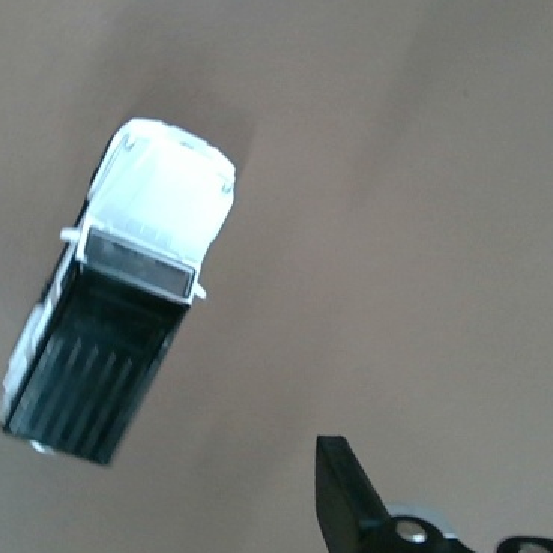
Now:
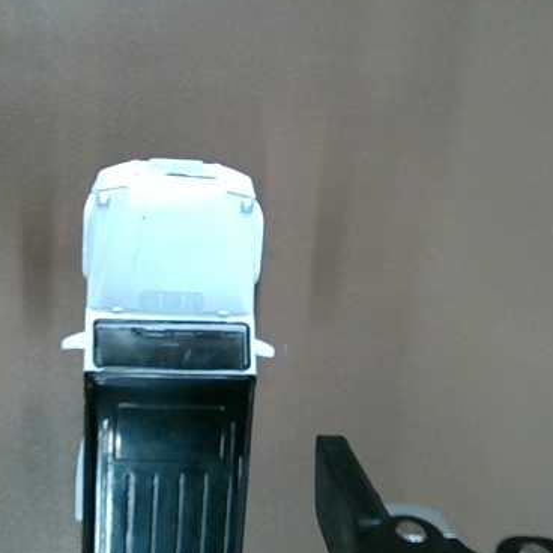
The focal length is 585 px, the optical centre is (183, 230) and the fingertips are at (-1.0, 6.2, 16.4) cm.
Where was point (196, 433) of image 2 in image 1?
[135, 328]
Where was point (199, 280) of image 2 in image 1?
[172, 226]
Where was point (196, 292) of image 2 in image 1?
[168, 234]
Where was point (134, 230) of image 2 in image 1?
[142, 175]
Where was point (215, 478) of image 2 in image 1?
[135, 362]
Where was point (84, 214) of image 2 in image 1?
[109, 147]
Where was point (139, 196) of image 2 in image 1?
[154, 150]
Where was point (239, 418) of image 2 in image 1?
[167, 328]
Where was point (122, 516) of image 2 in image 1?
[60, 368]
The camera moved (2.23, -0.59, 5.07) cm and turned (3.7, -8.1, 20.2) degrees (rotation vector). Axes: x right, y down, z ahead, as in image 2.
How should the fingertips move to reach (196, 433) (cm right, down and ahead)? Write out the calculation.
Same point in image 1: (135, 328)
Lens distortion: small
Corrected for the turn = (135, 328) rotated by (-3.7, 8.1, -20.2) degrees = (260, 363)
Disparity in y = 363 − 433 = -70 px
Pixels from centre = 363 − 230 = 133 px
Depth = (focal length × move down − pixels from centre × move ahead) ÷ disparity = (585 × (-0.59) − 133 × 5.07) ÷ (-70) = (-345.15 − 674.31) ÷ (-70) = -1019.46 ÷ (-70) = 14.6 cm
Right of the camera = (x − centre x) × depth ÷ focal length = (196 − 183) × 14.6 ÷ 585 = 0.3 cm
Down from the camera = (y − centre y) × depth ÷ focal length = (433 − 230) × 14.6 ÷ 585 = 5.1 cm
From the fingertips = (right, down, depth) − fingertips = (0.3, 5.1, 14.6) − (-1.0, 6.2, 16.4) = (1.3, -1.1, -1.8) cm
If I closed now, would that point be between the fingertips? maybe
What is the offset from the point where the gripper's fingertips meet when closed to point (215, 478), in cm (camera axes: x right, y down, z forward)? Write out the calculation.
Same point in image 1: (135, 362)
Lens distortion: small
Corrected for the turn = (135, 362) rotated by (-3.7, 8.1, -20.2) degrees = (272, 396)
Disparity in y = 396 − 478 = -82 px
Pixels from centre = 396 − 230 = 166 px
Depth = (focal length × move down − pixels from centre × move ahead) ÷ disparity = (585 × (-0.59) − 166 × 5.07) ÷ (-82) = (-345.15 − 841.62) ÷ (-82) = -1186.77 ÷ (-82) = 14.5 cm
Right of the camera = (x − centre x) × depth ÷ focal length = (215 − 183) × 14.5 ÷ 585 = 0.8 cm
Down from the camera = (y − centre y) × depth ÷ focal length = (478 − 230) × 14.5 ÷ 585 = 6.1 cm
From the fingertips = (right, down, depth) − fingertips = (0.8, 6.1, 14.5) − (-1.0, 6.2, 16.4) = (1.8, -0.1, -1.9) cm
If I closed now, would that point be between the fingertips? yes
